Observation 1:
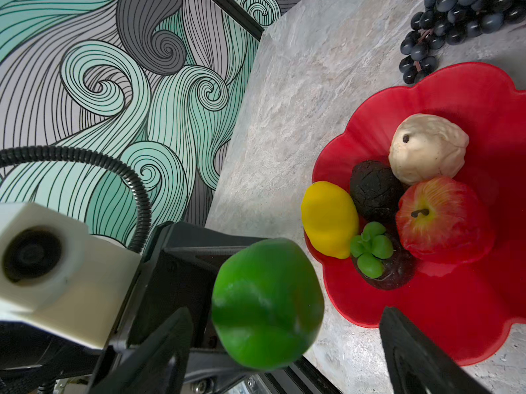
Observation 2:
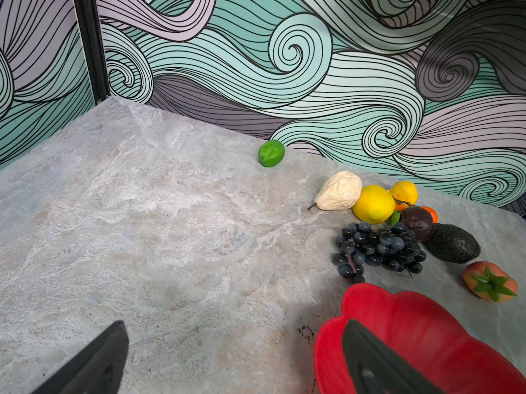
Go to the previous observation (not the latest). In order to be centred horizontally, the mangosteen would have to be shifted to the left.
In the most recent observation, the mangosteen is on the right.
